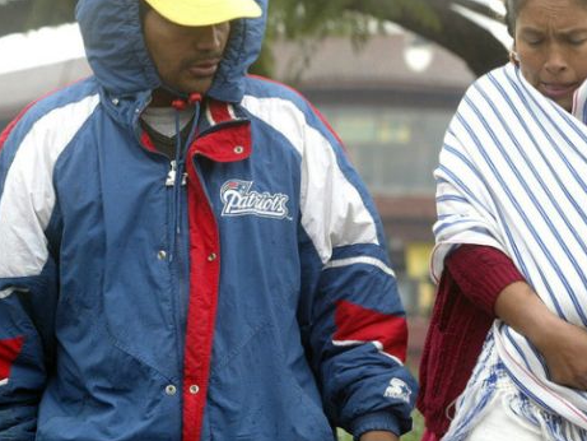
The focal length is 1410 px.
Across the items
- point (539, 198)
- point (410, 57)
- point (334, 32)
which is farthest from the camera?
point (410, 57)

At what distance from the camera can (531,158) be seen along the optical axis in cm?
295

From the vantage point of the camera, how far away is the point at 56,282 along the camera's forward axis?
10.1ft

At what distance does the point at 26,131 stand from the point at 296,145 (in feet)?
1.96

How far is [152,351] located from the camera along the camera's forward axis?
2.96m

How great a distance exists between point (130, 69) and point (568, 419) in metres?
1.21

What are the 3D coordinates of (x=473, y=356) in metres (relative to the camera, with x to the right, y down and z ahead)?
(0.39, 0.30, 3.05)

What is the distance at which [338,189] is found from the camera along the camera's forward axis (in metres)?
3.20

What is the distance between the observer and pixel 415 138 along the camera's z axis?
944 inches

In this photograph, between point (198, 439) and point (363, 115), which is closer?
point (198, 439)

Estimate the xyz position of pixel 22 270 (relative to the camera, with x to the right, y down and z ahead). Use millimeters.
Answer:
(-584, 108, 3051)

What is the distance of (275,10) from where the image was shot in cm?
639

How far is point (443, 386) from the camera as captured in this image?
306 centimetres

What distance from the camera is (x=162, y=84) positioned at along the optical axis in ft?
10.3

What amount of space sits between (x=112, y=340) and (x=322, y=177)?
0.61 m

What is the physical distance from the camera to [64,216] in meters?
3.06

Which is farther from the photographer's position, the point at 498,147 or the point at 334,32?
the point at 334,32

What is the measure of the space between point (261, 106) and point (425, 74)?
20.7m

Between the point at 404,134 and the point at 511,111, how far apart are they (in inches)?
822

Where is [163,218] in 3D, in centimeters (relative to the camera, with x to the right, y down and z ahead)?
(-28, 0, 303)

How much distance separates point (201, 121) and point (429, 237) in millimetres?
19015

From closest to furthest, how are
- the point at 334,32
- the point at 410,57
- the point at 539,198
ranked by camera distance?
1. the point at 539,198
2. the point at 334,32
3. the point at 410,57

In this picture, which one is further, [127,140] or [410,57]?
[410,57]
